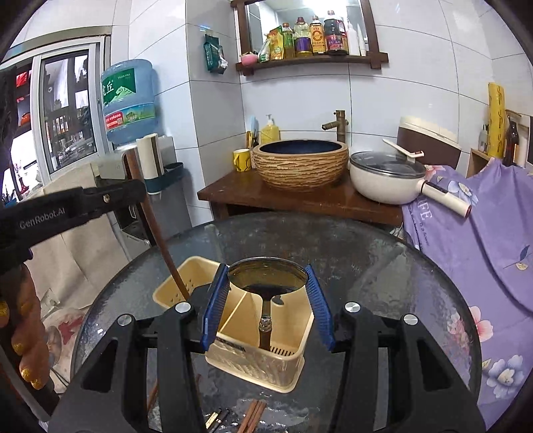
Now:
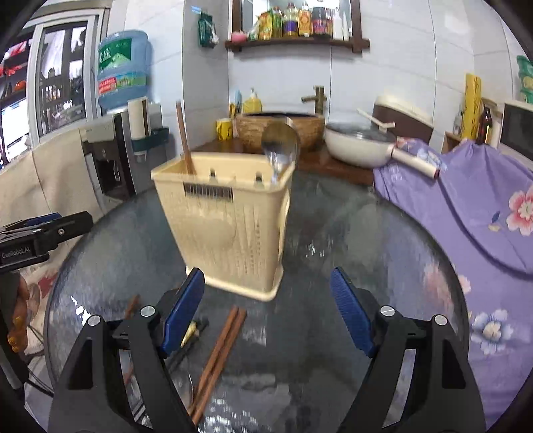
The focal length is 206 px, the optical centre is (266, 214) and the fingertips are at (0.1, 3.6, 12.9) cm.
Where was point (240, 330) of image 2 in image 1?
[260, 419]
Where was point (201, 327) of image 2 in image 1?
[222, 416]
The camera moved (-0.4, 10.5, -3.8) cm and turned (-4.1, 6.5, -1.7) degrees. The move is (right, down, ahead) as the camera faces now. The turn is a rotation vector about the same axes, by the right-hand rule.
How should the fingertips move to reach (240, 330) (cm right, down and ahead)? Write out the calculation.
Match in image 1: (260, 419)
Lens distortion: too large to triangulate
Estimated depth: about 20.8 cm
Right of the camera: about -3.0 cm
Down from the camera: about 13.4 cm
Offset = (right, down, depth) - fingertips = (-3.0, 13.4, 20.8) - (0.1, 3.6, 12.9) = (-3.1, 9.8, 7.9) cm
Between the fingers? no
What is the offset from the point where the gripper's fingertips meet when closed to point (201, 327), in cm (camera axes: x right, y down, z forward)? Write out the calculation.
Match in image 1: (222, 416)
Lens distortion: too large to triangulate
Estimated depth: about 20.1 cm
Right of the camera: about -7.5 cm
Down from the camera: about 12.9 cm
Offset = (right, down, depth) - fingertips = (-7.5, 12.9, 20.1) - (0.1, 3.6, 12.9) = (-7.6, 9.3, 7.2) cm
Between the fingers? no
